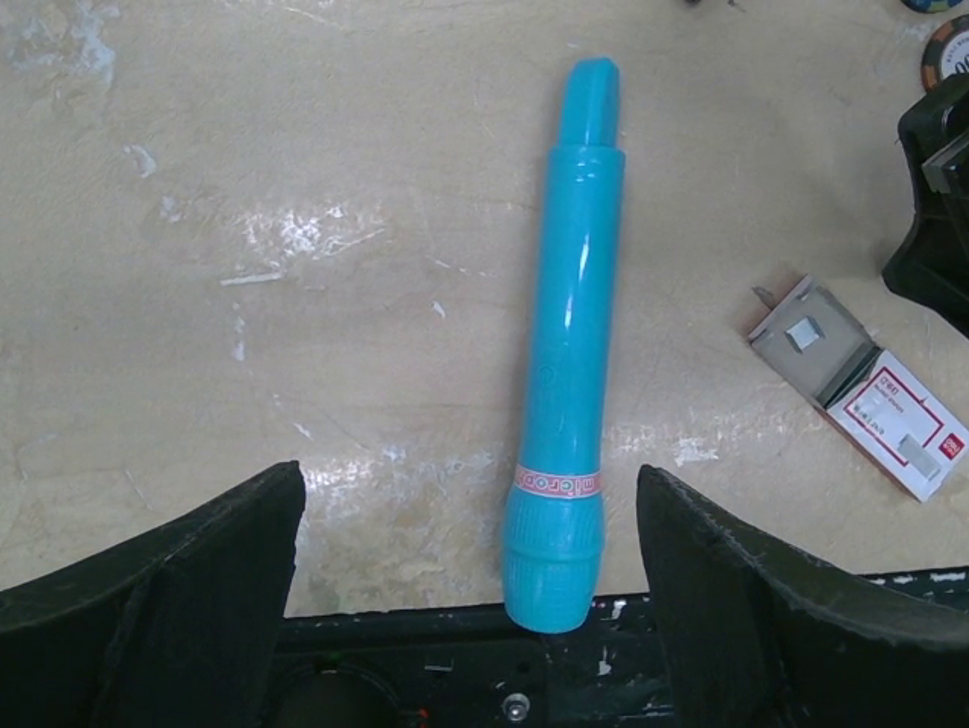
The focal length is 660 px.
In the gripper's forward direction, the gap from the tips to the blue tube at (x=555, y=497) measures 5.7 centimetres.
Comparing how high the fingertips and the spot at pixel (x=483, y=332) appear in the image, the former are lower.
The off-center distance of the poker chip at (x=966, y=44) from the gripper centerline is 20.8 centimetres to the right.
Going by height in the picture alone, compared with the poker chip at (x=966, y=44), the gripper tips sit lower.
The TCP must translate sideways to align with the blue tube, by 2.8 centimetres to the right.
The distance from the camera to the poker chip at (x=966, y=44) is 27.8 centimetres.
